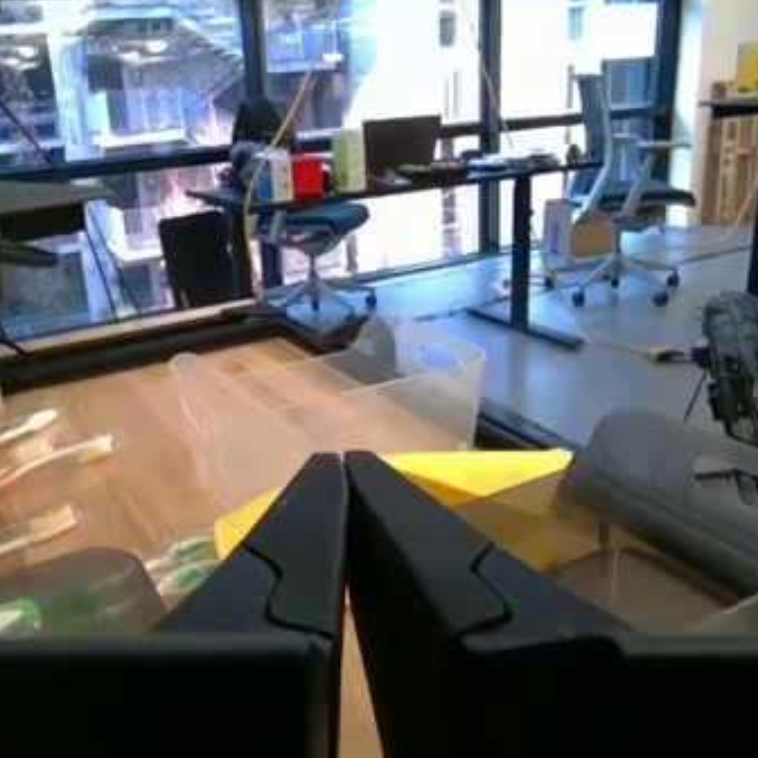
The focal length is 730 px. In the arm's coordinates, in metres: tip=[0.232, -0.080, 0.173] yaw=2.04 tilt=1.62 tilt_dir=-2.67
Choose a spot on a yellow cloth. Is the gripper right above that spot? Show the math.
Yellow cloth: at (461, 477)
Going straight down, the gripper lands: below the image
Gap right in the image ≈ 0.079 m
Gap up in the image ≈ 0.286 m
Image right, in the arm's axes = (cos(yaw), sin(yaw)) = (cos(2.04), sin(2.04)) = (-0.452, 0.892)
Image up, in the arm's axes = (-sin(yaw), cos(yaw)) = (-0.892, -0.452)
Move = gap right × image right + gap up × image up = 0.079 × (-0.452, 0.892) + 0.286 × (-0.892, -0.452) = (-0.291, -0.059) m
Target = tip + move = (0.232, -0.080) + (-0.291, -0.059) = (-0.059, -0.139) m
Length of the move = √((-0.291)² + (-0.059)²) = 0.297 m
Lined up (within 0.02 m)? 0.297 ≥ 0.02, so no
